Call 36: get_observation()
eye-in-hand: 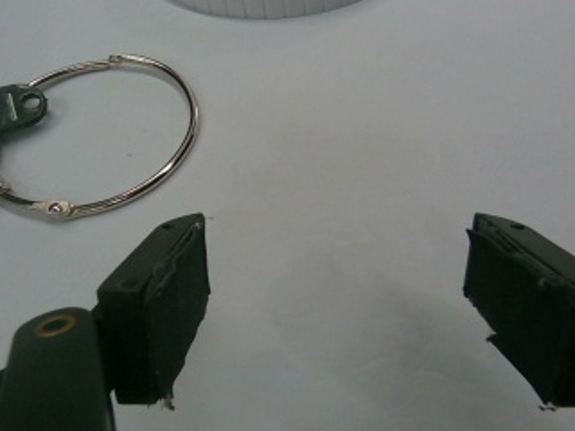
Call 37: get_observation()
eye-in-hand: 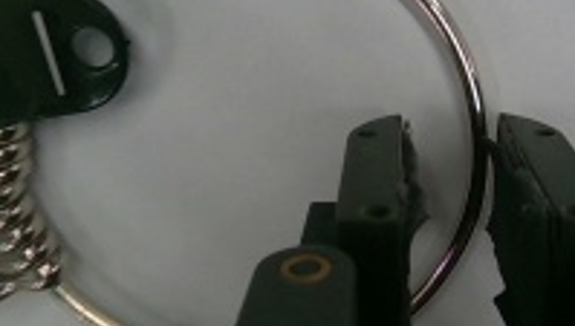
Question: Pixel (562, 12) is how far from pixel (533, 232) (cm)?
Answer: 4.8

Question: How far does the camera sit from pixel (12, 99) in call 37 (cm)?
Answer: 11.4

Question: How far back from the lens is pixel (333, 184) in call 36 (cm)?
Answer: 14.8

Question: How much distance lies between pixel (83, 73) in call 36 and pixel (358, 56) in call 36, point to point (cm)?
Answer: 13.1

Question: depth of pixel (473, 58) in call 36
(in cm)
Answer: 17.8

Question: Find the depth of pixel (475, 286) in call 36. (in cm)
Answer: 9.1

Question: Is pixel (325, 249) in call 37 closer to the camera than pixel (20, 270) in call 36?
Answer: Yep.

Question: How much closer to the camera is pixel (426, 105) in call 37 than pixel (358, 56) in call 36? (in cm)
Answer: 7.4

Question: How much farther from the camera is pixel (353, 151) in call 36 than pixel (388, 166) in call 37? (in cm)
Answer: 7.3

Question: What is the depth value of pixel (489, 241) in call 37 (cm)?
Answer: 11.2

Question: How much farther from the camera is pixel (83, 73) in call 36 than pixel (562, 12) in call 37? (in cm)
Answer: 8.8

